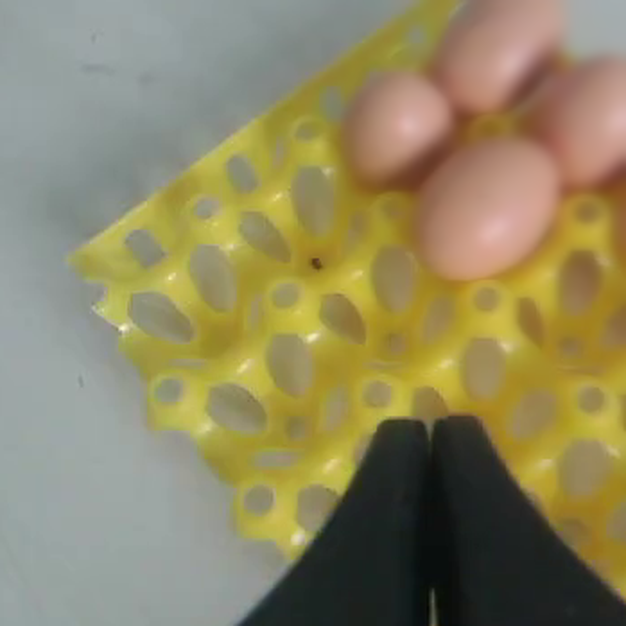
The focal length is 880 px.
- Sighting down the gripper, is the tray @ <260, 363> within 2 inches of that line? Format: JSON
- {"result": false}
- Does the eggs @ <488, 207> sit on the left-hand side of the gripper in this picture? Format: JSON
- {"result": false}
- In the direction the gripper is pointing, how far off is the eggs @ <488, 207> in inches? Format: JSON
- {"result_in": 6.4}
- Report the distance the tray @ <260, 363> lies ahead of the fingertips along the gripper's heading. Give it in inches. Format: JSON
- {"result_in": 6.2}
